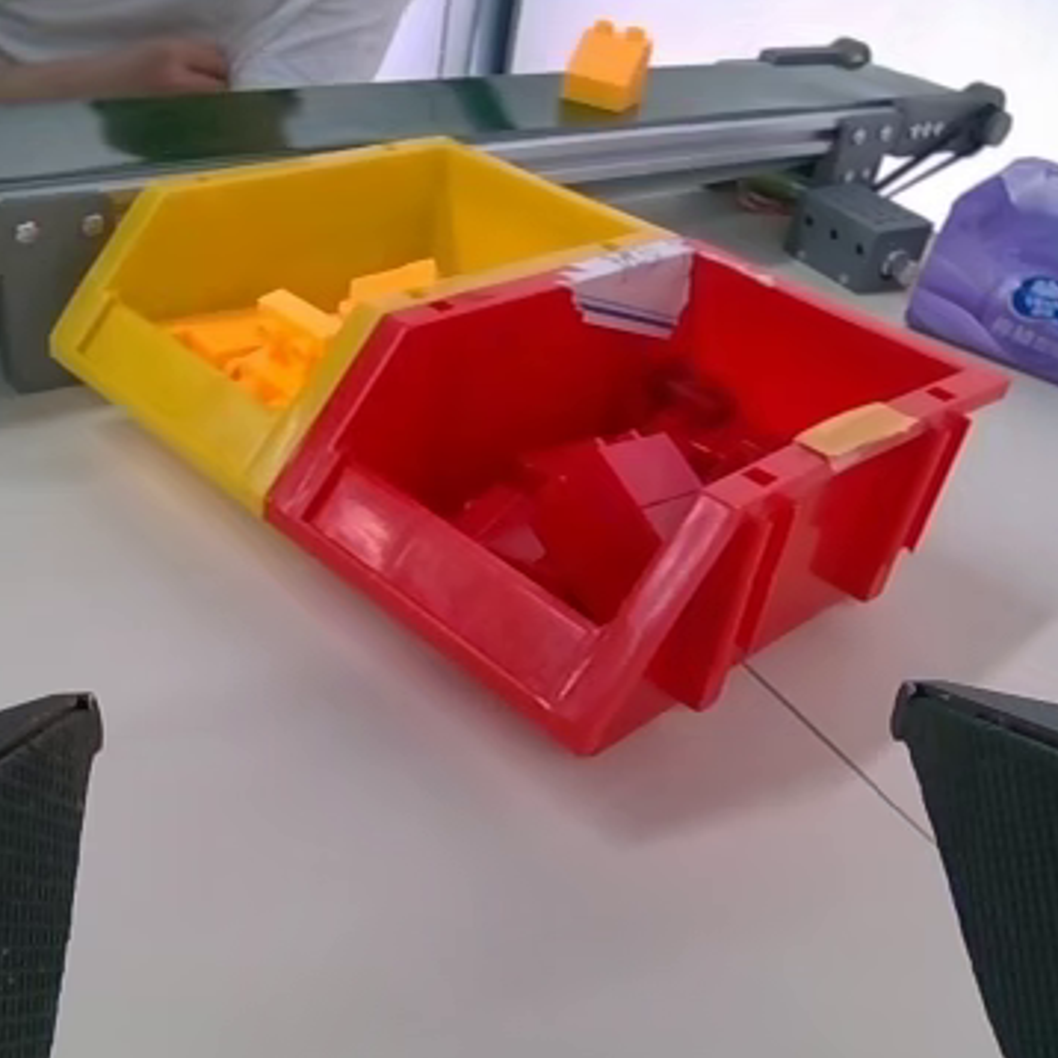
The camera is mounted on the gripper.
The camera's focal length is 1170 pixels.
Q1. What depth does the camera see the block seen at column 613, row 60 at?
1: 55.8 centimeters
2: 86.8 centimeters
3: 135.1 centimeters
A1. 1: 55.8 centimeters

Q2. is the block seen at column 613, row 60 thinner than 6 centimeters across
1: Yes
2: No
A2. 1: Yes

